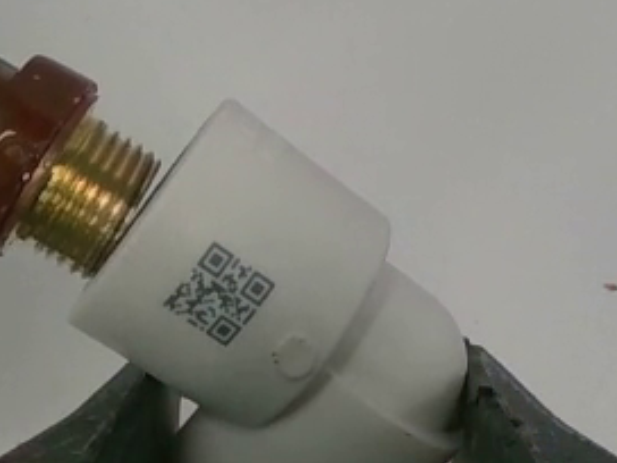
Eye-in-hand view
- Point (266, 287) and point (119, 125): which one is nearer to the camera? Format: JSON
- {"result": "point (266, 287)"}
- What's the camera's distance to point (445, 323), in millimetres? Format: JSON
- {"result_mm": 127}
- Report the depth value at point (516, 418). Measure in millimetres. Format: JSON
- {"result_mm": 106}
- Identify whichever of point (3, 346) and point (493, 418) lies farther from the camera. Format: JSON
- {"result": "point (3, 346)"}
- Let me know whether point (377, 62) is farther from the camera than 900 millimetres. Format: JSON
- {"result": false}
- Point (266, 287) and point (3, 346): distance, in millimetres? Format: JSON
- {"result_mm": 284}
